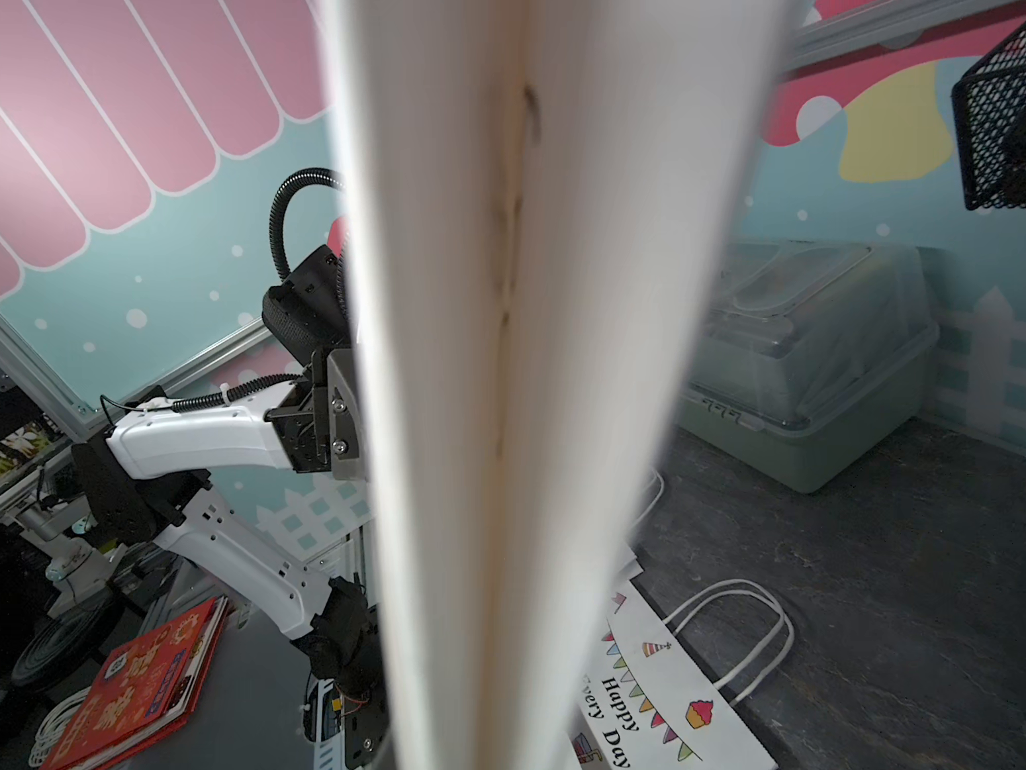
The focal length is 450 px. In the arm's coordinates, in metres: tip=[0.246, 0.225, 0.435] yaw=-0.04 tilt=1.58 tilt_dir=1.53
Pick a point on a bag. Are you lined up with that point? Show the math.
Bag: at (658, 735)
Where the gripper would land if lowered straight down: below the image
Gap right in the image ≈ 0.033 m
Gap up in the image ≈ -0.017 m, after correcting for the viewing angle (in raw pixels, the point is above the landing spot)
Image right, in the arm's axes = (cos(yaw), sin(yaw)) = (cos(-0.04), sin(-0.04)) = (0.999, -0.040)
Image up, in the arm's axes = (-sin(yaw), cos(yaw)) = (0.040, 0.999)
Move = gap right × image right + gap up × image up = 0.033 × (0.999, -0.040) + (-0.017) × (0.040, 0.999) = (0.032, -0.018) m
Target = tip + move = (0.246, 0.225) + (0.032, -0.018) = (0.278, 0.207) m
Distance to move = √(0.032² + (-0.018)²) = 0.037 m
Lined up (within 0.02 m)? 0.037 ≥ 0.02, so no
